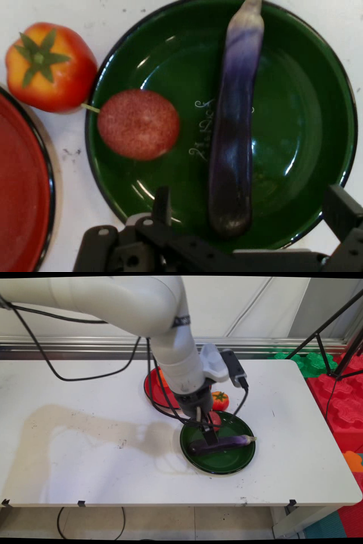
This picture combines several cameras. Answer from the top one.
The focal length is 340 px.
The z-distance from the camera to the red plate at pixel (23, 198) is 12.8 inches.
From the image, the width of the round speckled red fruit at pixel (138, 124) is estimated at 2.6 inches.
Going straight from the round speckled red fruit at pixel (138, 124) to the red plate at pixel (23, 198) covers 5.8 inches.
In this image, the depth of the round speckled red fruit at pixel (138, 124) is roughly 10.4 inches.
